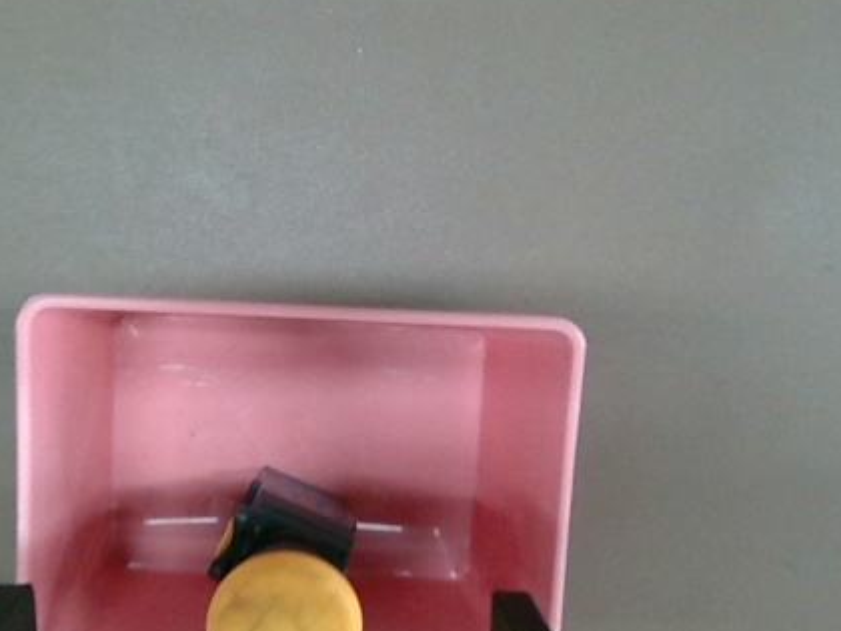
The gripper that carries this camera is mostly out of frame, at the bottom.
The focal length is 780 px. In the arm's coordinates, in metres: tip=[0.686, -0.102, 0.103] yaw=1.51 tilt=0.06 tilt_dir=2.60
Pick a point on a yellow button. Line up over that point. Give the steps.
Yellow button: at (283, 619)
Where the gripper would land: (273, 552)
Error right in the image ≈ 0.002 m
Error up in the image ≈ -0.015 m
Image right, in the arm's axes = (cos(yaw), sin(yaw)) = (cos(1.51), sin(1.51)) = (0.061, 0.998)
Image up, in the arm's axes = (-sin(yaw), cos(yaw)) = (-0.998, 0.061)
Move = error right · image right + error up · image up = 0.002 · (0.061, 0.998) + (-0.015) · (-0.998, 0.061) = (0.015, 0.001) m
New position = tip + move = (0.686, -0.102) + (0.015, 0.001) = (0.701, -0.101) m
Distance to move = √(0.015² + 0.001²) = 0.015 m
Already lined up (within 0.02 m)? 0.015 < 0.02, so yes
